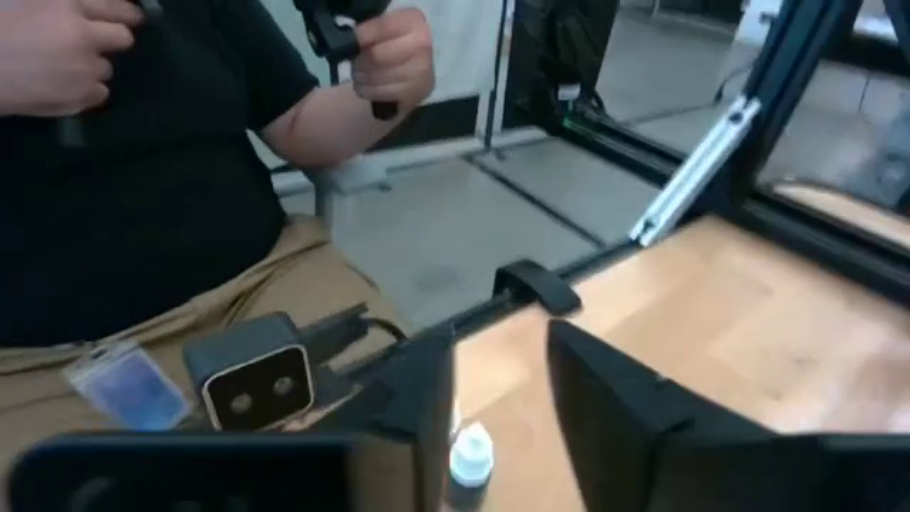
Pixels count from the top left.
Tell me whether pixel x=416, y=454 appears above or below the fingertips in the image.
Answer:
below
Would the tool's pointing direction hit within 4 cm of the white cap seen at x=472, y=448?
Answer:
no
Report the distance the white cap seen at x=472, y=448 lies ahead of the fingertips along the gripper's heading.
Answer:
approx. 0.046 m
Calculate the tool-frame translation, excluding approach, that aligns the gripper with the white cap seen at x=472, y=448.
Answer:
left by 0.005 m and down by 0.077 m
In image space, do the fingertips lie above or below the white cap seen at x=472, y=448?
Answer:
above
